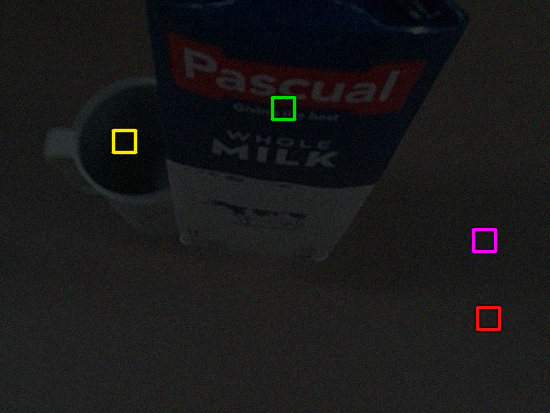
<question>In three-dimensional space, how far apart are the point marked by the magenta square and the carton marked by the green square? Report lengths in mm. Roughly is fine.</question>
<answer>332</answer>
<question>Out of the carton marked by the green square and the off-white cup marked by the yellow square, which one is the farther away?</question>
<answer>off-white cup</answer>
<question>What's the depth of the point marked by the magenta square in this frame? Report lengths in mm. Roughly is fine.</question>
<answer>421</answer>
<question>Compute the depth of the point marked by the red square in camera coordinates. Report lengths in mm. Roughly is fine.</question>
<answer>404</answer>
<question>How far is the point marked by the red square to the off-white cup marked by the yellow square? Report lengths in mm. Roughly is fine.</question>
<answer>281</answer>
